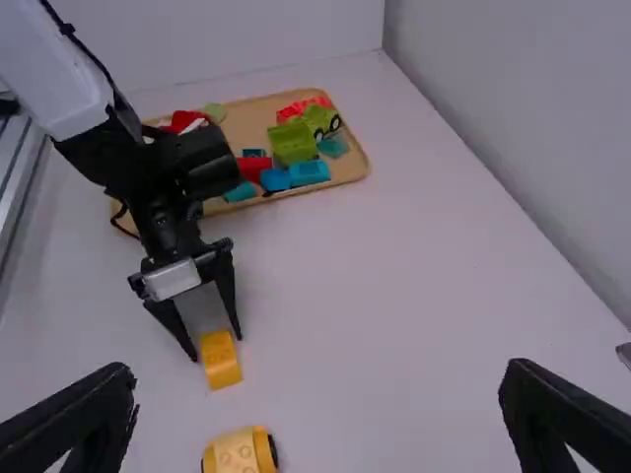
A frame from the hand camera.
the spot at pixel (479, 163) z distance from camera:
0.591 meters
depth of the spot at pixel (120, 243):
0.509 meters
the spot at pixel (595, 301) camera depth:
0.433 meters
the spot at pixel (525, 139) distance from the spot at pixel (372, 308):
0.324 meters
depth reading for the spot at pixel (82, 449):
0.082 meters
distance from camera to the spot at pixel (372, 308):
0.434 meters
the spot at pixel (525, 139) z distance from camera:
0.525 meters
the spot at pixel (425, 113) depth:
0.680 meters
